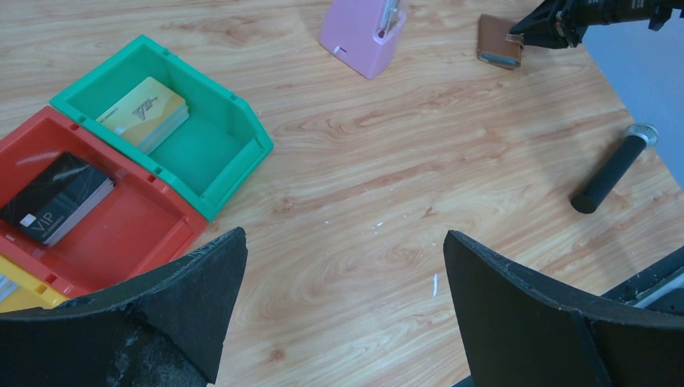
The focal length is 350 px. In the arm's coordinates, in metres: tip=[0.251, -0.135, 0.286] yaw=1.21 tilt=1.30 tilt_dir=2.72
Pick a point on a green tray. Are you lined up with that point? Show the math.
Green tray: pixel (214, 149)
Where the gripper would land if lowered straight down: (292, 304)
Gap right in the image ~ -0.110 m
Gap up in the image ~ 0.182 m
Image right, in the arm's axes = (cos(yaw), sin(yaw)) = (cos(1.21), sin(1.21)) = (0.353, 0.936)
Image up, in the arm's axes = (-sin(yaw), cos(yaw)) = (-0.936, 0.353)
Move = gap right * image right + gap up * image up = -0.110 * (0.353, 0.936) + 0.182 * (-0.936, 0.353) = (-0.209, -0.039) m
New position = tip + move = (0.251, -0.135) + (-0.209, -0.039) = (0.042, -0.174) m
Distance to move = sqrt((-0.209)**2 + (-0.039)**2) = 0.213 m
Lined up (within 0.02 m)? 0.213 >= 0.02, so no
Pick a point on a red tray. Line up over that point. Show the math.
Red tray: pixel (141, 229)
Where the gripper would land if lowered straight down: (292, 304)
Gap right in the image ~ -0.172 m
Gap up in the image ~ 0.073 m
Image right, in the arm's axes = (cos(yaw), sin(yaw)) = (cos(1.21), sin(1.21)) = (0.353, 0.936)
Image up, in the arm's axes = (-sin(yaw), cos(yaw)) = (-0.936, 0.353)
Move = gap right * image right + gap up * image up = -0.172 * (0.353, 0.936) + 0.073 * (-0.936, 0.353) = (-0.129, -0.135) m
New position = tip + move = (0.251, -0.135) + (-0.129, -0.135) = (0.122, -0.270) m
Distance to move = sqrt((-0.129)**2 + (-0.135)**2) = 0.187 m
Lined up before moving (within 0.02 m)? 0.187 >= 0.02, so no
